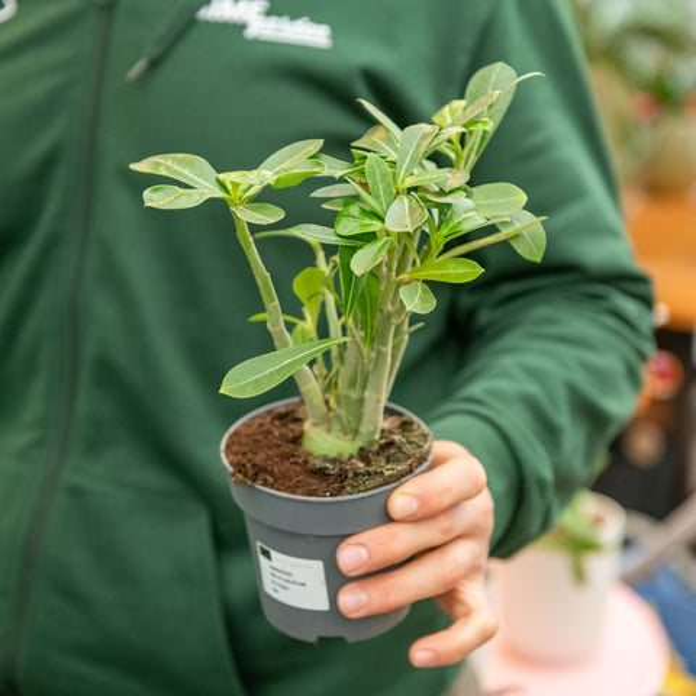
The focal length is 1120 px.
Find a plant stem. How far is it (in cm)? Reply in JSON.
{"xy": [280, 326], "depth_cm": 52.8}
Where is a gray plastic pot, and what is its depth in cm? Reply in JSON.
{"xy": [311, 553], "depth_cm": 54.7}
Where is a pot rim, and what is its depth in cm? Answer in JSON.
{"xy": [316, 498], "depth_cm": 52.9}
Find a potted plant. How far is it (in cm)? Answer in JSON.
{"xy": [358, 324], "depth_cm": 53.5}
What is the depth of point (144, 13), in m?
0.715
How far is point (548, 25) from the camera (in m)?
0.714
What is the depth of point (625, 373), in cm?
72.7
